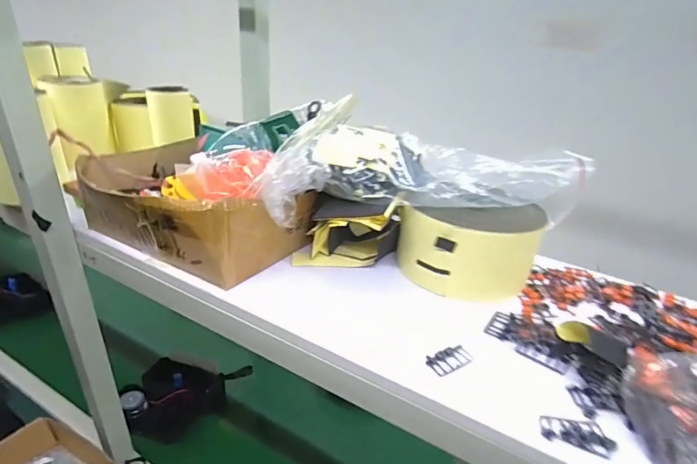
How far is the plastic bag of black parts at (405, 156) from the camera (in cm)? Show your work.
Edge pixels: (267, 166), (594, 168)
Physical size ≈ 43.8 cm
Size in the image = sqrt((594 - 267)^2 + (168 - 166)^2) = 327 px
Focal length ≈ 430 px
Distance = focal length * physical size / size in the image = 430 * 43.8 / 327 = 57.6 cm
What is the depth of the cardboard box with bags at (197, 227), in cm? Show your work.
Edge pixels: (80, 156), (293, 252)
Physical size ≈ 32.4 cm
Size in the image = sqrt((293 - 80)^2 + (252 - 156)^2) = 234 px
Distance = focal length * physical size / size in the image = 430 * 32.4 / 234 = 59.5 cm
